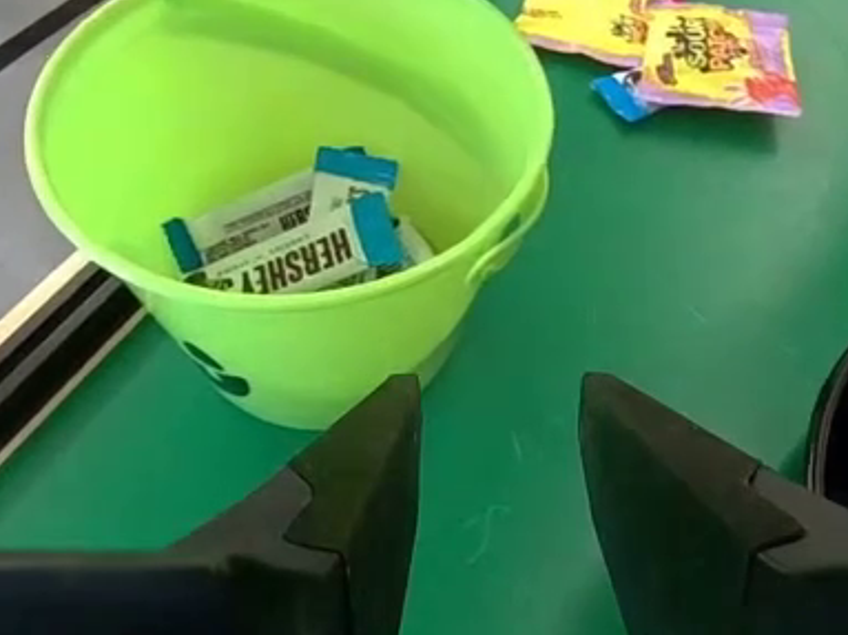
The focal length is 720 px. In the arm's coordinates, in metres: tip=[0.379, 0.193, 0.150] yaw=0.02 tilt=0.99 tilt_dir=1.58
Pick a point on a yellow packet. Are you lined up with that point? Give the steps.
Yellow packet: at (583, 14)
Spot straight below the gripper: (470, 624)
Gap right in the picture ≈ 0.070 m
Gap up in the picture ≈ 0.311 m
Picture right, in the arm's axes = (cos(yaw), sin(yaw)) = (cos(0.02), sin(0.02)) = (1.000, 0.020)
Picture up, in the arm's axes = (-sin(yaw), cos(yaw)) = (-0.020, 1.000)
Move = gap right * picture right + gap up * picture up = 0.070 * (1.000, 0.020) + 0.311 * (-0.020, 1.000) = (0.064, 0.312) m
Goal = tip + move = (0.379, 0.193) + (0.064, 0.312) = (0.443, 0.505) m
Length of the move = sqrt(0.064^2 + 0.312^2) = 0.318 m
Lined up (within 0.02 m)? 0.318 >= 0.02, so no
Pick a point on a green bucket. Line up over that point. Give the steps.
Green bucket: at (284, 49)
Spot straight below the gripper: (470, 624)
Gap right in the picture ≈ -0.066 m
Gap up in the picture ≈ 0.169 m
Picture right, in the arm's axes = (cos(yaw), sin(yaw)) = (cos(0.02), sin(0.02)) = (1.000, 0.020)
Picture up, in the arm's axes = (-sin(yaw), cos(yaw)) = (-0.020, 1.000)
Move = gap right * picture right + gap up * picture up = -0.066 * (1.000, 0.020) + 0.169 * (-0.020, 1.000) = (-0.069, 0.168) m
Goal = tip + move = (0.379, 0.193) + (-0.069, 0.168) = (0.310, 0.361) m
Length of the move = sqrt((-0.069)^2 + 0.168^2) = 0.182 m
Lined up before the move (within 0.02 m)? 0.182 >= 0.02, so no
